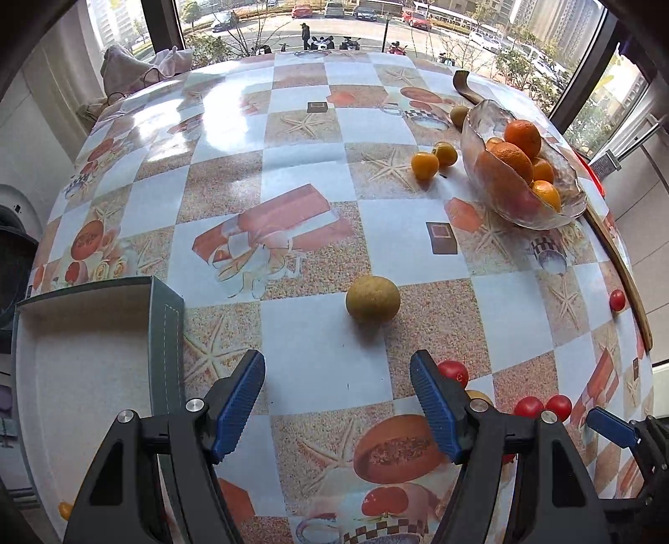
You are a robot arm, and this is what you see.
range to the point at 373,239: 15.9 cm
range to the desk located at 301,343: 13.5 cm
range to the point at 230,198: 16.6 cm
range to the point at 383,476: 11.0 cm
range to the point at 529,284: 15.5 cm
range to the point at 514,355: 13.6 cm
